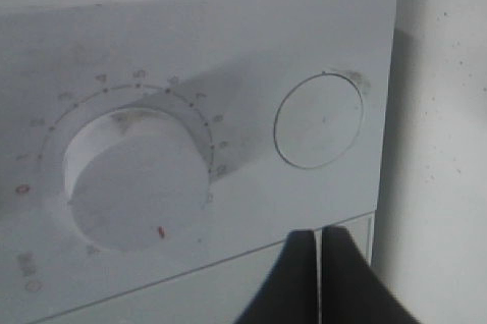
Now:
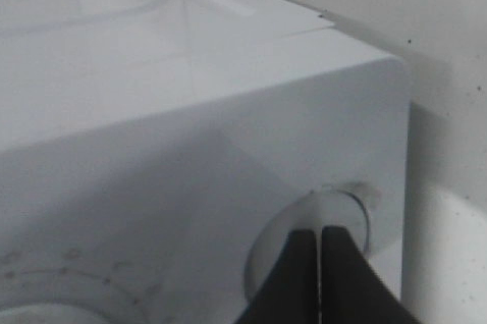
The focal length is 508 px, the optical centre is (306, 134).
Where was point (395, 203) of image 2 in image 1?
[381, 94]
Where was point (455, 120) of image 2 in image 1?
[428, 41]
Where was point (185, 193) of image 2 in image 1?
[244, 54]
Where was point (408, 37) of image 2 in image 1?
out of view
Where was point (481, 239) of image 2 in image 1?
[440, 127]
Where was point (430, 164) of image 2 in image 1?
[409, 78]
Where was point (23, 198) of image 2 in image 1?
[152, 36]
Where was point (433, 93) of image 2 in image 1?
[415, 23]
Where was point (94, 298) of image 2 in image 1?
[182, 114]
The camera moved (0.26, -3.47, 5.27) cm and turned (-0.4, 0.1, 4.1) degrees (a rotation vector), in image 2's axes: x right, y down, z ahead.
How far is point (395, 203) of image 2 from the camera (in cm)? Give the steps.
Match in image 1: (381, 94)
Lens distortion: small
Corrected for the turn = (381, 94) rotated by (0.4, -0.1, -4.1) degrees = (377, 85)
Disparity in y = 85 - 203 = -118 px
Pixels from centre = 85 - 134 = -49 px
Depth = (focal length * move down - pixels from centre * move ahead) / disparity = (508 * (-3.47) - (-49) * 5.27) / (-118) = (-1762.76 - (-258.23)) / (-118) = -1504.53 / (-118) = 12.8 cm
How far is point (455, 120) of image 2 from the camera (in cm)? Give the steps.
Match in image 1: (428, 41)
Lens distortion: small
Corrected for the turn = (428, 41) rotated by (0.4, -0.1, -4.1) degrees = (420, 29)
Disparity in y = 29 - 120 = -91 px
Pixels from centre = 29 - 134 = -105 px
Depth = (focal length * move down - pixels from centre * move ahead) / disparity = (508 * (-3.47) - (-105) * 5.27) / (-91) = (-1762.76 - (-553.35)) / (-91) = -1209.41 / (-91) = 13.3 cm
